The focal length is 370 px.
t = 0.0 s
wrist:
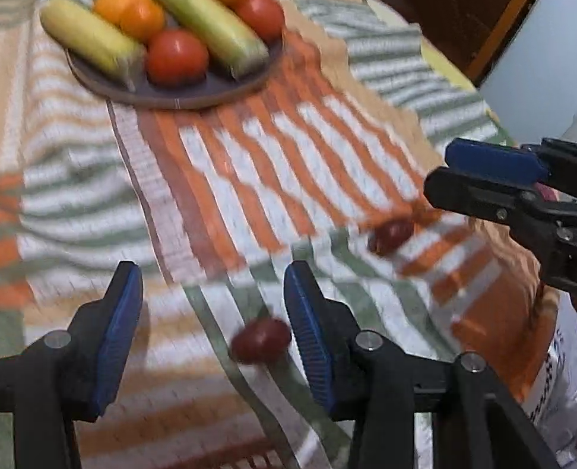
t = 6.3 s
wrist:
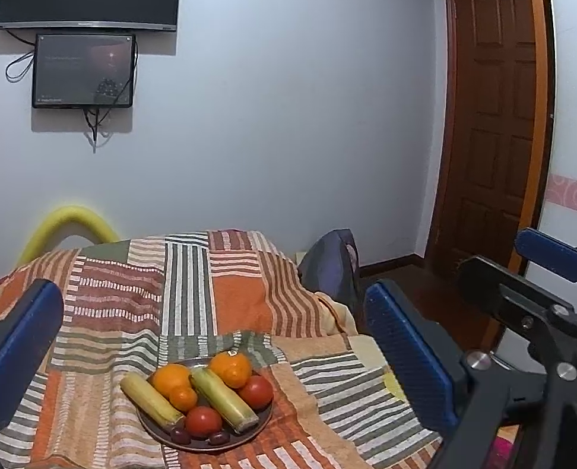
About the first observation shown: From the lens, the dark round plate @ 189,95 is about 24.6 centimeters away.
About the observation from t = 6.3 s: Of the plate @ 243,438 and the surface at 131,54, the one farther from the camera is the surface at 131,54.
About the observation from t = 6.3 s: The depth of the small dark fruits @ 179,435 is 40.4 centimeters.
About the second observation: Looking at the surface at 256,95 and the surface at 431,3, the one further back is the surface at 431,3.
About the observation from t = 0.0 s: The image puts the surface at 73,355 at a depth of 7.0 centimeters.
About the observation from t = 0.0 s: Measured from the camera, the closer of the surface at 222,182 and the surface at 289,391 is the surface at 289,391.
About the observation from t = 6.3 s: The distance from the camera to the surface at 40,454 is 31.9 centimeters.
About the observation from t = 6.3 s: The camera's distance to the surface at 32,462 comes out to 30.1 centimeters.
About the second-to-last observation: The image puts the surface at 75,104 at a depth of 21.7 centimeters.
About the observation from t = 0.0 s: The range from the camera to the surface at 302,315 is 10.3 centimeters.
